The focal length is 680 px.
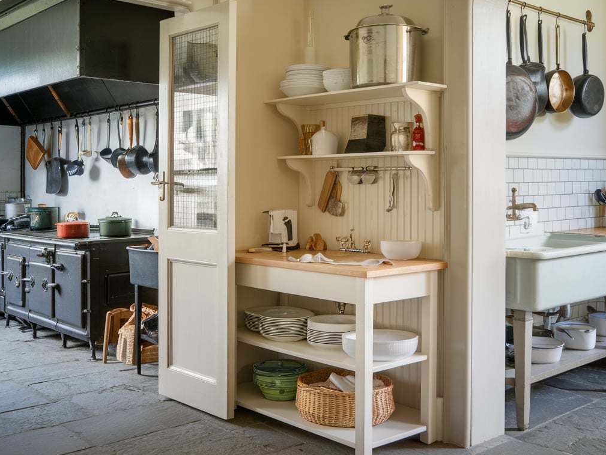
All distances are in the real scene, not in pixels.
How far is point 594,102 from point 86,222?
3.99m

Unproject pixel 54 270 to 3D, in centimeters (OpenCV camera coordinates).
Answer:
(-196, 34, 532)

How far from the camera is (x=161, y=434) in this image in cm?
348

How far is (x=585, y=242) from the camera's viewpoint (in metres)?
4.30

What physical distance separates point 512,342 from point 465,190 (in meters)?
1.68

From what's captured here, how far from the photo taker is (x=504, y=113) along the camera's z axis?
3481 millimetres

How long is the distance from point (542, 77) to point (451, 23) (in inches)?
60.7

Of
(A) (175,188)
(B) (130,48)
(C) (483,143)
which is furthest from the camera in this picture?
(B) (130,48)

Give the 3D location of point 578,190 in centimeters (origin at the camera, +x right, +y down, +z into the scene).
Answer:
(207, -28, 511)

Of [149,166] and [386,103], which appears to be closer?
[386,103]

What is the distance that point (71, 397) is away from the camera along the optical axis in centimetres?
410

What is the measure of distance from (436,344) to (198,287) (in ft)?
4.43

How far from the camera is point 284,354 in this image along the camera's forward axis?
4.20m

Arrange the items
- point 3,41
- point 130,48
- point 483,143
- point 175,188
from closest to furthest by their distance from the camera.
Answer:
1. point 483,143
2. point 175,188
3. point 130,48
4. point 3,41

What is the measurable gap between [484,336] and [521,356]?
34cm

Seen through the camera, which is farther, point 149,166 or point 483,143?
point 149,166

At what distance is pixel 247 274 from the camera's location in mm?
3714

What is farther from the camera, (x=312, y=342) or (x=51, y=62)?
(x=51, y=62)

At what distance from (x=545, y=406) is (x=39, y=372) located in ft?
10.8

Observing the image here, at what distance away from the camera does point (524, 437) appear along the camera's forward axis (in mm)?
3472

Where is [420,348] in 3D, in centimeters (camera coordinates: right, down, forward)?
(60, 62, 350)

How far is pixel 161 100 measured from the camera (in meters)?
4.00

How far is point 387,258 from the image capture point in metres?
3.51
